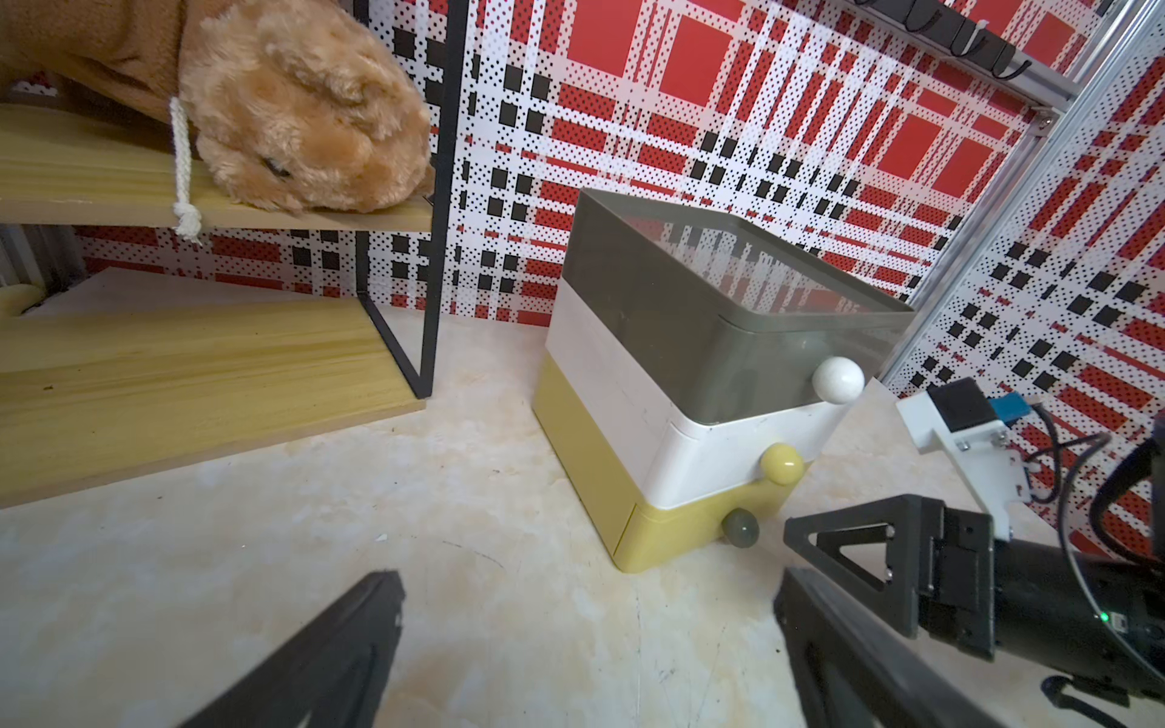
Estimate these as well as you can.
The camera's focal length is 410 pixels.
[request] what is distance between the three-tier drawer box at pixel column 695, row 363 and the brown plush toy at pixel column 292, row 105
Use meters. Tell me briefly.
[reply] Close to 0.240 m.
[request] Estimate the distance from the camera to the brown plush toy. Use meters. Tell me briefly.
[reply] Close to 0.201 m.
